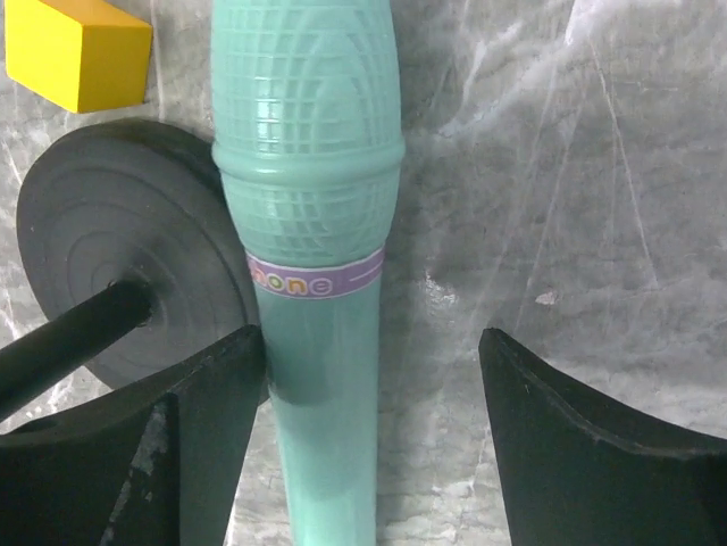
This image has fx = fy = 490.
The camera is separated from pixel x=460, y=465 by 177 mm.
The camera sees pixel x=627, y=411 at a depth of 79 mm.
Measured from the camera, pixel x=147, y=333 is 179 mm away.
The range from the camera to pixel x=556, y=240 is 131 mm.
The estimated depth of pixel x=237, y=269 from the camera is 152 mm.
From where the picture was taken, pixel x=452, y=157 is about 133 mm away.
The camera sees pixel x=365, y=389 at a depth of 143 mm.
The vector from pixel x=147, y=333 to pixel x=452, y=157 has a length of 123 mm.
